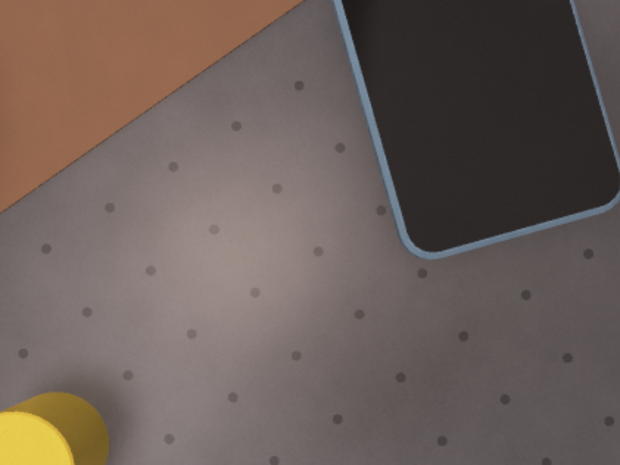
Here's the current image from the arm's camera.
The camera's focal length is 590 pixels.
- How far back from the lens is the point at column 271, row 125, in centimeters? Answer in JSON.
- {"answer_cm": 18.7}
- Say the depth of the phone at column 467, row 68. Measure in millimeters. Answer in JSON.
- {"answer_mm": 177}
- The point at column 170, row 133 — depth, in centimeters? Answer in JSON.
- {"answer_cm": 18.8}
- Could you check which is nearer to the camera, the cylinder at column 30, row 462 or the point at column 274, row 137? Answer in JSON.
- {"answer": "cylinder at column 30, row 462"}
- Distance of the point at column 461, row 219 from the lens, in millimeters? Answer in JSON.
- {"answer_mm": 174}
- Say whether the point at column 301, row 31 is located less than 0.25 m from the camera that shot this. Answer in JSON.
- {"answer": true}
